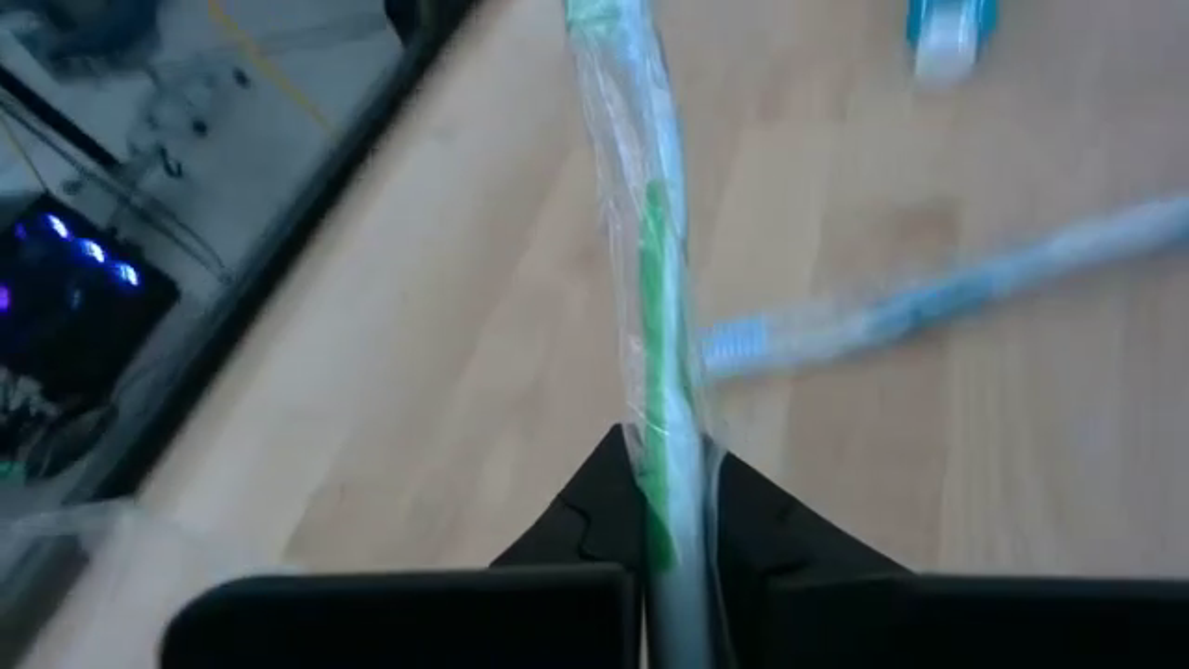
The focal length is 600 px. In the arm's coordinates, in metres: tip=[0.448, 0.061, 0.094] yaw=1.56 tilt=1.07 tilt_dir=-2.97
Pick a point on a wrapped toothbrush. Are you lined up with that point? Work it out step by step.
Wrapped toothbrush: pixel (664, 487)
Spot straight below the gripper: (733, 593)
Error right in the picture ≈ 0.005 m, ignoring height (the point only appears left of the landing spot because of the viewpoint)
Error up in the picture ≈ -0.019 m, ignoring height (the point only appears above the landing spot because of the viewpoint)
Picture right, in the arm's axes = (cos(yaw), sin(yaw)) = (cos(1.56), sin(1.56)) = (0.011, 1.000)
Picture up, in the arm's axes = (-sin(yaw), cos(yaw)) = (-1.000, 0.011)
Move = error right * picture right + error up * picture up = 0.005 * (0.011, 1.000) + (-0.019) * (-1.000, 0.011) = (0.019, 0.005) m
New position = tip + move = (0.448, 0.061) + (0.019, 0.005) = (0.467, 0.066) m
Distance to move = sqrt(0.019^2 + 0.005^2) = 0.01965 m
Lined up (within 0.02 m)? 0.01965 < 0.02, so yes
